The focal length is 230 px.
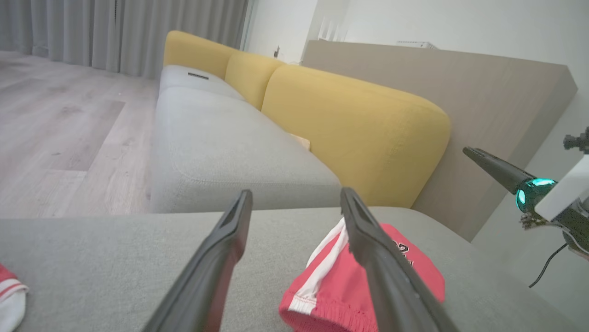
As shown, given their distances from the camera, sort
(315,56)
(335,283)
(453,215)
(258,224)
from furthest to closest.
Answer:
(315,56)
(453,215)
(258,224)
(335,283)

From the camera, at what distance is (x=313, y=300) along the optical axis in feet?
0.655

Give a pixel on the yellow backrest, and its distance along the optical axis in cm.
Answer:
(359, 133), 79.9 cm

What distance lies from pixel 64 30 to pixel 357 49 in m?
3.204

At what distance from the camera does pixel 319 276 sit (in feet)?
0.746

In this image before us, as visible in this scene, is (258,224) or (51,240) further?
(258,224)

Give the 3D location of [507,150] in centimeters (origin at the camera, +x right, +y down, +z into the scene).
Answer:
(67.4, -8.0, 68.5)

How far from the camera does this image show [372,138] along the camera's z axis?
750 mm

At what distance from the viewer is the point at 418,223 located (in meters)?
0.593

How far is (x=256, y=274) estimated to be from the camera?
0.276 m

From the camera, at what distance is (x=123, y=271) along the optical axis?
0.231 metres

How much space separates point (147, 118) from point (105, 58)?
5.914 ft

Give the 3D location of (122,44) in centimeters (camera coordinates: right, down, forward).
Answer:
(-207.5, -159.5, 262.0)

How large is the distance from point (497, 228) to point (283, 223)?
1000mm

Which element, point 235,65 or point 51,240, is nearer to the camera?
point 51,240

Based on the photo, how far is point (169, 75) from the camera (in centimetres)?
162.6

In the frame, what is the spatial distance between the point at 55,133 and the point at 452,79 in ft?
6.025

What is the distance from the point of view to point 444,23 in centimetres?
110.4
